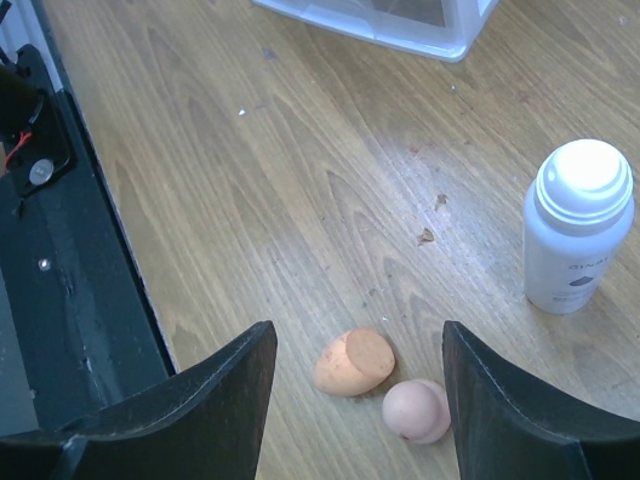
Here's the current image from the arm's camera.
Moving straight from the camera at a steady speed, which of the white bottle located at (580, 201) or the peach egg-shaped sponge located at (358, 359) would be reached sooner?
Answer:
The white bottle.
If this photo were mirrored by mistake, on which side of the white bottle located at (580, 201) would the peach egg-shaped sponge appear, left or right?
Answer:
Right.
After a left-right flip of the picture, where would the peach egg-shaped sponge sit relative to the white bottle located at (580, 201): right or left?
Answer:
Right.
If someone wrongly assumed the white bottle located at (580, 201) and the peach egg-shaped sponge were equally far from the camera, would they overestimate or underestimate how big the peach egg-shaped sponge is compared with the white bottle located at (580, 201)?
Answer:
Underestimate.
